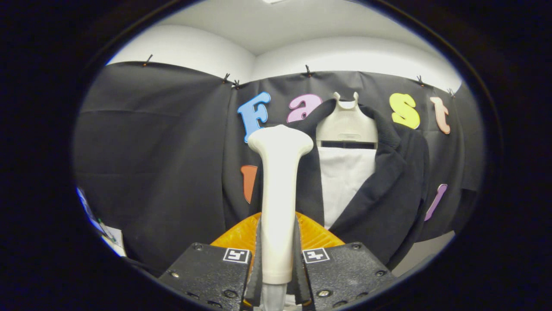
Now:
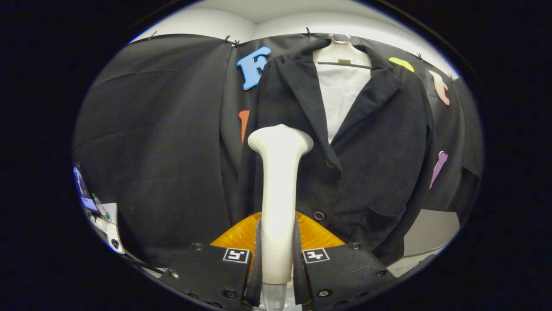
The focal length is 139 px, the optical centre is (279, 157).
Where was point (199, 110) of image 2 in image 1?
[202, 162]
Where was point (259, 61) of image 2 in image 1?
[259, 111]
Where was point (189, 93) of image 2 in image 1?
[192, 144]
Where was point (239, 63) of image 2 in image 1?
[239, 110]
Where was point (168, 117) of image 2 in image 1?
[173, 166]
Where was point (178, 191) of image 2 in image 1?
[183, 232]
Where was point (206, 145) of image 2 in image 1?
[209, 195]
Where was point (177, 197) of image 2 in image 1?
[182, 237]
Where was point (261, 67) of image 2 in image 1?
[261, 118]
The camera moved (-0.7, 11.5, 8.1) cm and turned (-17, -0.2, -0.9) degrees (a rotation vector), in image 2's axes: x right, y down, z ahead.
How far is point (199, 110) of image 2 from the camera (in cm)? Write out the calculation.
In image 1: (202, 162)
Lens distortion: too large to triangulate
Depth by eye: about 68.8 cm
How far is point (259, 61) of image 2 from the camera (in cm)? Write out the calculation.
In image 1: (259, 111)
Lens distortion: too large to triangulate
Depth by eye: about 70.5 cm
